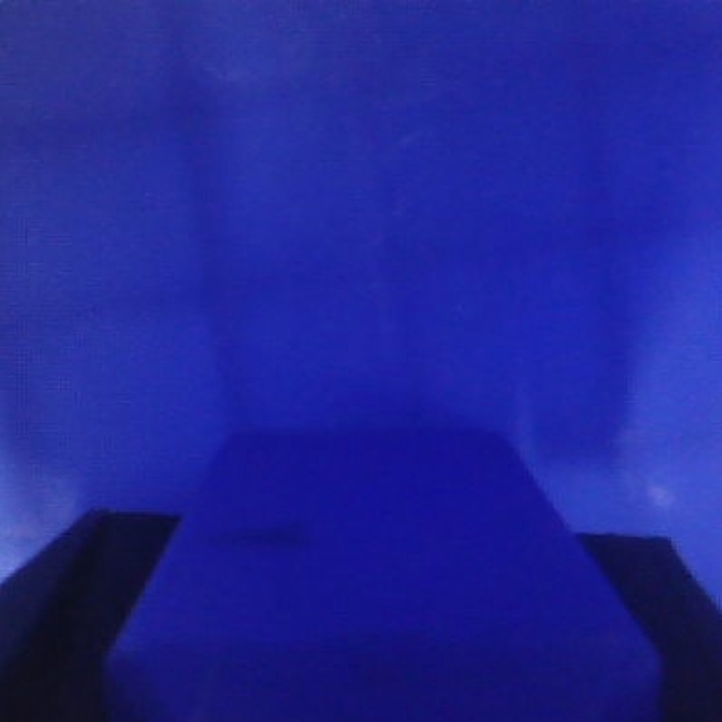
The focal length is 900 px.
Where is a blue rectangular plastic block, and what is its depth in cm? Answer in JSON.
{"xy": [374, 653], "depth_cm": 7.0}
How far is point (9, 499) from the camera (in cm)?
14.3
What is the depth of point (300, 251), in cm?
13.7
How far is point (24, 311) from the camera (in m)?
0.139
